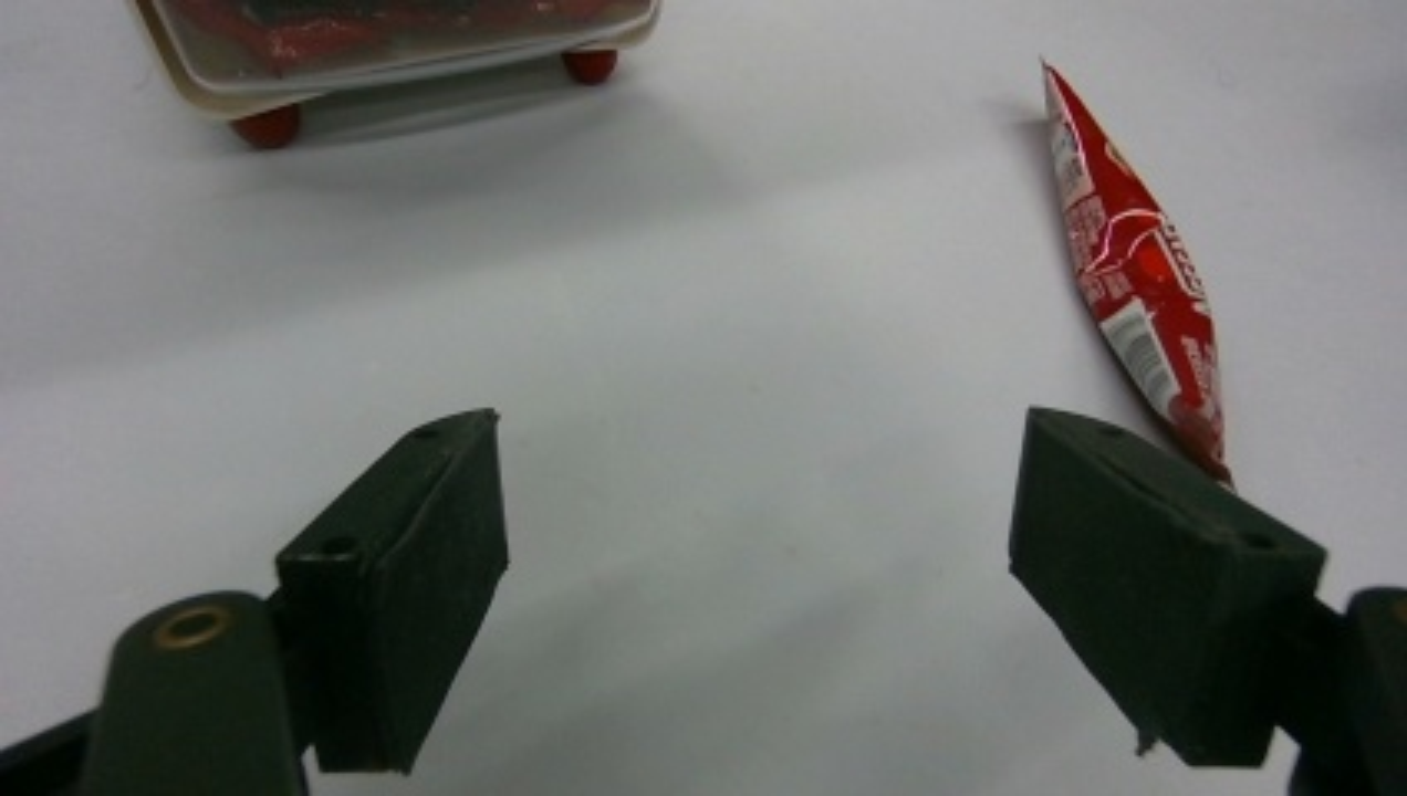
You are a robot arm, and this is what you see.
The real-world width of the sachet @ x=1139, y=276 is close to 3 cm.
